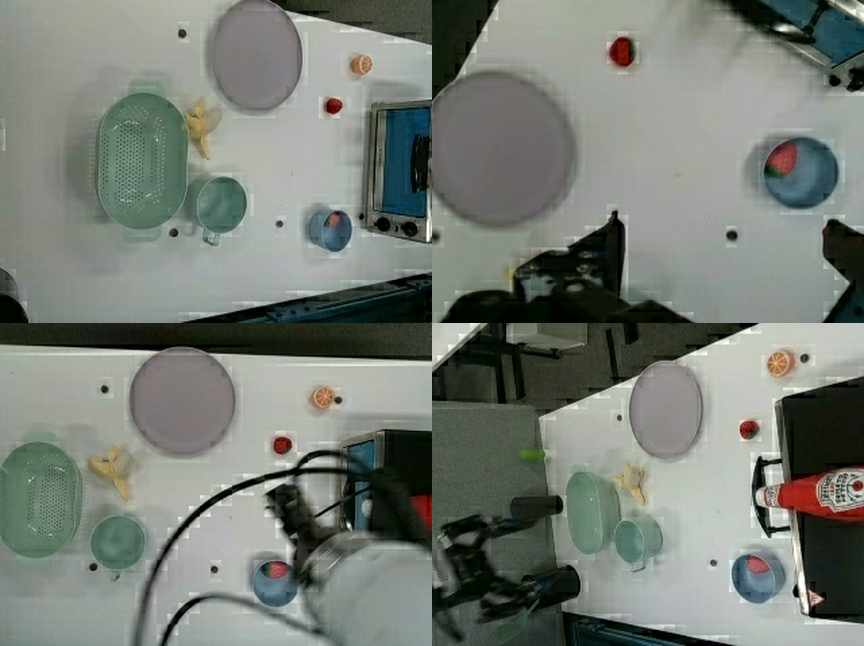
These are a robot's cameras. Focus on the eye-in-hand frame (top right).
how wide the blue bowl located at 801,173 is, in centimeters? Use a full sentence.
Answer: The real width of the blue bowl located at 801,173 is roughly 10.0 cm.
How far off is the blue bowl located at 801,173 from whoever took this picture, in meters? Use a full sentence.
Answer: In this image, the depth of the blue bowl located at 801,173 is roughly 0.588 m.
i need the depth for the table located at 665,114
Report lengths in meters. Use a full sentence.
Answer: Along the camera's viewing axis, the table located at 665,114 is 0.589 m out.
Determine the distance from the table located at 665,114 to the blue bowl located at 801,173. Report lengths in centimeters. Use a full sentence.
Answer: Measured point to point, the table located at 665,114 and the blue bowl located at 801,173 are 20.8 cm apart.
